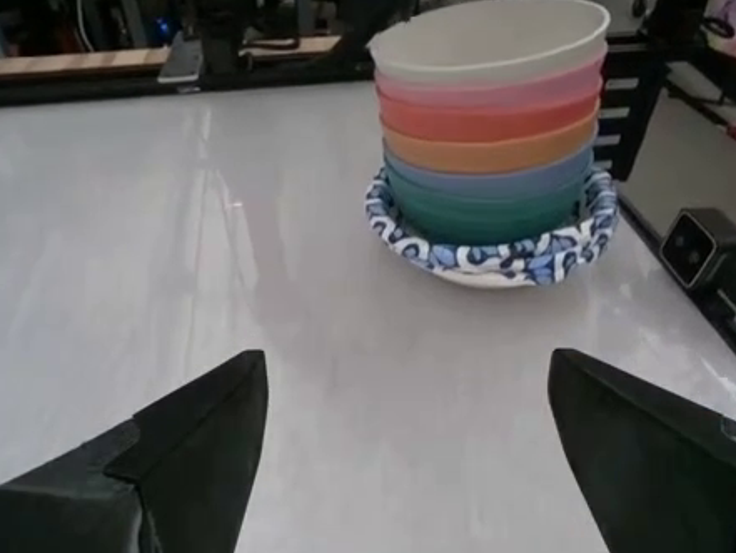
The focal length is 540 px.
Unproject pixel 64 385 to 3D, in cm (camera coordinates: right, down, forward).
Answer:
(-20.1, 7.2, 35.1)

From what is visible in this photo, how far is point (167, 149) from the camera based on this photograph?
600 millimetres

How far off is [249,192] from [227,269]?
0.114m

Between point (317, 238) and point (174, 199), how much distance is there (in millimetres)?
157

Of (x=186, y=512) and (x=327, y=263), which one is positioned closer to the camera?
(x=186, y=512)

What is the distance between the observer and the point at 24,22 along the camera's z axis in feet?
7.111

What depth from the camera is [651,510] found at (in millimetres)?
75

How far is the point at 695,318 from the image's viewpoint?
1.296 ft

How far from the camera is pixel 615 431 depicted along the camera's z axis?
0.274 ft

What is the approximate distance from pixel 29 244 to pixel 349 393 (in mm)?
329

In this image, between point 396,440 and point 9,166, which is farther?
point 9,166

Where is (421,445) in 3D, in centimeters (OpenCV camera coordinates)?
(3.1, 9.9, 31.8)

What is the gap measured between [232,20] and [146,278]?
0.380 m

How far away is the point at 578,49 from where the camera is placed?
30.9 cm

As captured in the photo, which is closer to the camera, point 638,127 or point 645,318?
point 645,318

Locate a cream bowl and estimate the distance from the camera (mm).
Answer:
(491, 39), 415 mm

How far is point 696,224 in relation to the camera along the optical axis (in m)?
0.397

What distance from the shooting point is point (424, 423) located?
329 millimetres
